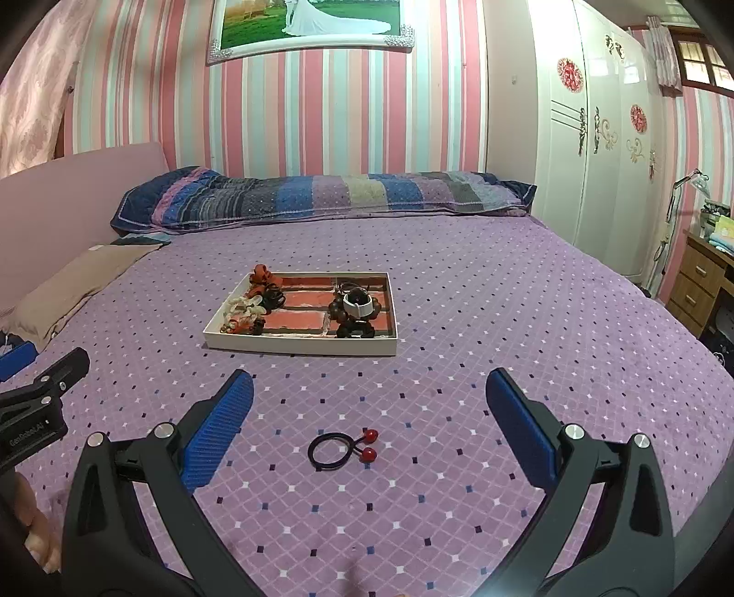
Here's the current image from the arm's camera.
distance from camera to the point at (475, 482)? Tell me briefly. The distance between the lens and the point at (475, 482) is 23.5 cm.
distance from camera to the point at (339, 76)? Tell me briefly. The distance between the lens and the point at (339, 76) is 138.4 cm.
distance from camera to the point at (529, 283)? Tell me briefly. The distance between the lens and the point at (529, 283) is 64.5 cm.
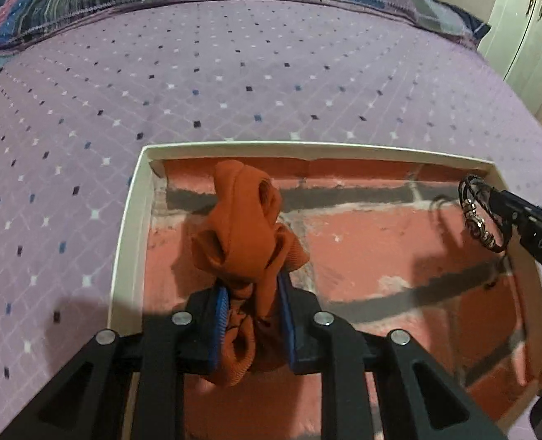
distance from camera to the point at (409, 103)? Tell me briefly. The distance between the lens and the point at (409, 103) is 26.4 cm.
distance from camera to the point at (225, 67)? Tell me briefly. The distance between the lens and the point at (225, 67) is 25.1 cm.
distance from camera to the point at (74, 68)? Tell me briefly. The distance between the lens and the point at (74, 68) is 24.9 cm.
